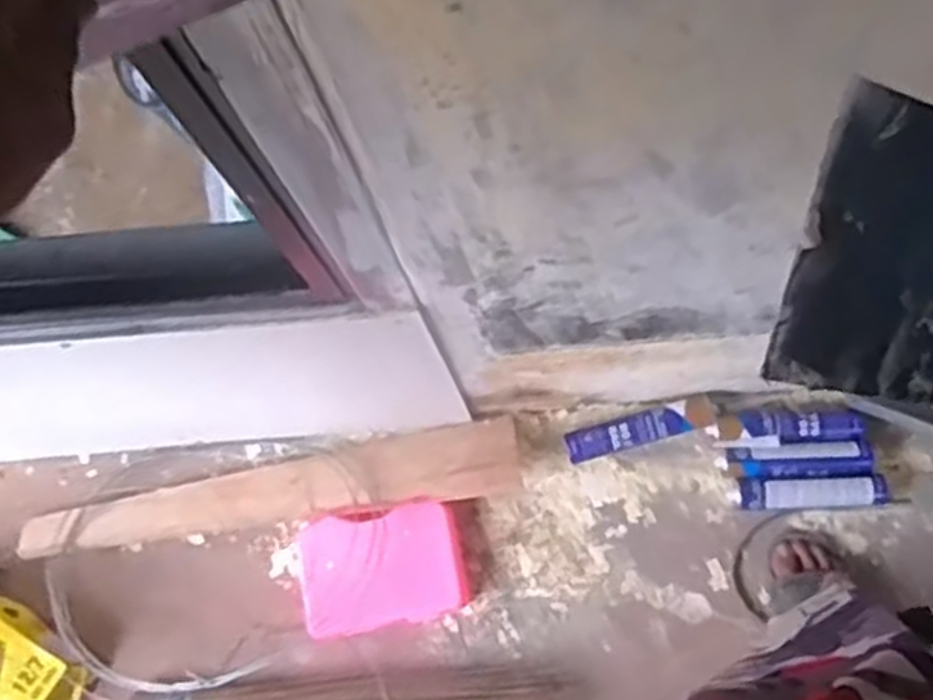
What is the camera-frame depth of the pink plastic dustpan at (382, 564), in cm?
135.3
